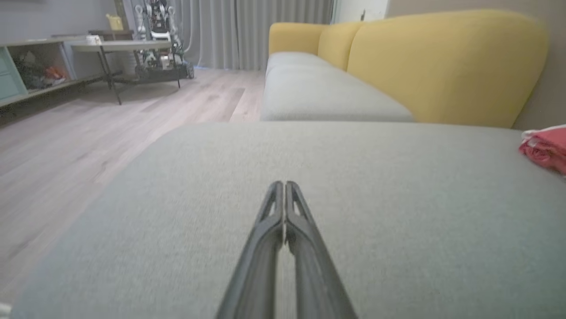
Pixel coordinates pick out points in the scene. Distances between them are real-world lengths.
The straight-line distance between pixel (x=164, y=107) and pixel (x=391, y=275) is 1973 mm.
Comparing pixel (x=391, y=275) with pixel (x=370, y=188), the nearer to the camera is pixel (x=391, y=275).
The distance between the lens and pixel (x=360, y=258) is 226 mm.
